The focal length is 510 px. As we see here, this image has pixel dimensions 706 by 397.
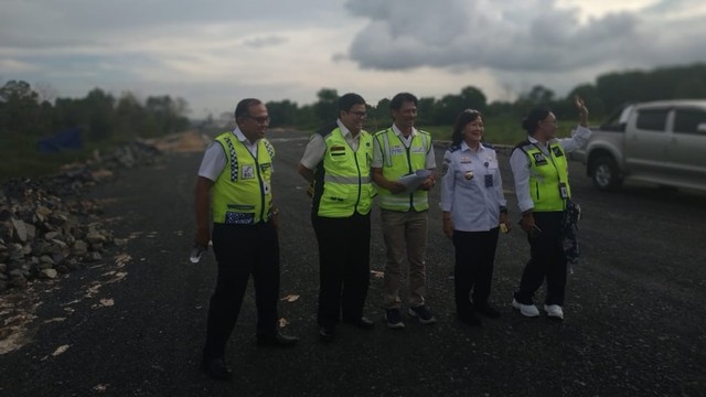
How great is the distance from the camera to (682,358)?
147 inches

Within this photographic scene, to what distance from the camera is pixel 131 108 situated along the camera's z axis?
55.5 meters

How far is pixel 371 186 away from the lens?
414 cm

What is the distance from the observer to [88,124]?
4097 cm

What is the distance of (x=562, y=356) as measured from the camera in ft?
12.4

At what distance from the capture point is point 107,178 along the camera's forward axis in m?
20.8

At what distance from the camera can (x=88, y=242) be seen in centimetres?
794

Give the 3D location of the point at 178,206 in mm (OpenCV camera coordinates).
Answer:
(-4188, 198, 12250)

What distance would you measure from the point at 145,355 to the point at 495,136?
5.12m

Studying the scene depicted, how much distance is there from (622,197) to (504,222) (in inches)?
278

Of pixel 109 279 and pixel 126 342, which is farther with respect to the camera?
pixel 109 279

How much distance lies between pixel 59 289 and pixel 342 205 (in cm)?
414

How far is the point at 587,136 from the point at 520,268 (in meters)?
1.93

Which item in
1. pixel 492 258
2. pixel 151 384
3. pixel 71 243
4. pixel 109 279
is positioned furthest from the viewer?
pixel 71 243

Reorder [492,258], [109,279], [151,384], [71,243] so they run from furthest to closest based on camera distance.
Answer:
[71,243] > [109,279] > [492,258] > [151,384]

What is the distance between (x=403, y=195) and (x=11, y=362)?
345 cm

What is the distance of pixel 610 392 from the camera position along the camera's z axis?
3.32 m

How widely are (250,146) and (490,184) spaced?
197cm

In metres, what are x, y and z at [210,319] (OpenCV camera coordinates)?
(-1.03, 0.87, 3.68)

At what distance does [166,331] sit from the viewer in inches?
180

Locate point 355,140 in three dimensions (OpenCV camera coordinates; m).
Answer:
(0.02, -0.46, 4.07)

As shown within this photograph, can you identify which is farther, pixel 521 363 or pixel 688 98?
pixel 688 98
